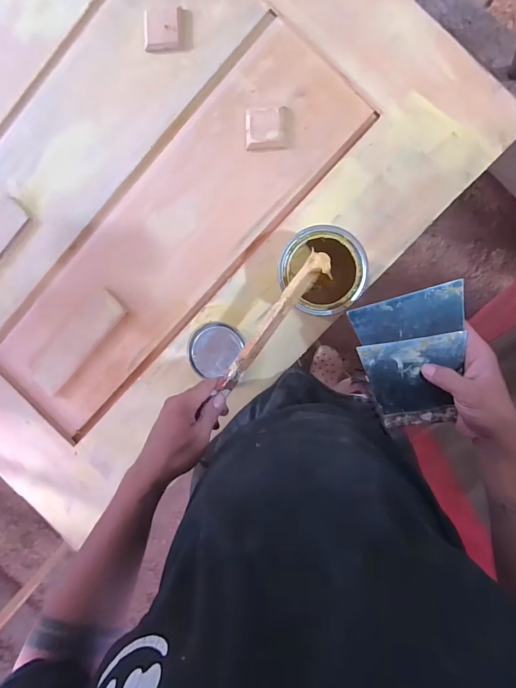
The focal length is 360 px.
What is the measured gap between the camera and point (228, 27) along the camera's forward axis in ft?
1.759

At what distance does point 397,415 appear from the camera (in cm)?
40.5

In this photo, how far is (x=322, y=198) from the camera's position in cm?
53.5

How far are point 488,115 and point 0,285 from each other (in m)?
0.808

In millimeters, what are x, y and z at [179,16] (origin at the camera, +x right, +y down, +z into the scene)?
(-118, -497, 537)

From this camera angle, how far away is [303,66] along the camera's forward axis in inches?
20.75

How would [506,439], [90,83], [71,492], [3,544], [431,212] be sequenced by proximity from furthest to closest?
[3,544] > [71,492] > [90,83] > [431,212] > [506,439]

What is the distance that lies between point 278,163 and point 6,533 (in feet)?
6.911

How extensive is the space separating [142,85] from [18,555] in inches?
83.80

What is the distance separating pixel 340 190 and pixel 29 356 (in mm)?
582

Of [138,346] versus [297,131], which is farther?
[138,346]

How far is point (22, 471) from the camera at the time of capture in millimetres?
638

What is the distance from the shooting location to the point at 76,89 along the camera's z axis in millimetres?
572

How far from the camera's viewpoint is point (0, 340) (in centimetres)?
63.8

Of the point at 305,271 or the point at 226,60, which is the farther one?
the point at 226,60

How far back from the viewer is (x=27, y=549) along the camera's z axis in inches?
69.68

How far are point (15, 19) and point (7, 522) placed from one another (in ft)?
6.530

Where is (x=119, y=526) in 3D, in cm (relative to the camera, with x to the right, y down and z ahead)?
(-14.0, 18.4, 36.9)

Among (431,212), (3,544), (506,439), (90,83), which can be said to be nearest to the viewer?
(506,439)

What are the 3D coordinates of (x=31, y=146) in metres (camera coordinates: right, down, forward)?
(-0.370, -0.324, 0.591)

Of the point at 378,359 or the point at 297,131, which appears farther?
the point at 297,131

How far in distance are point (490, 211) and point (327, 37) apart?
1.104 m

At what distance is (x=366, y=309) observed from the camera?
0.384m
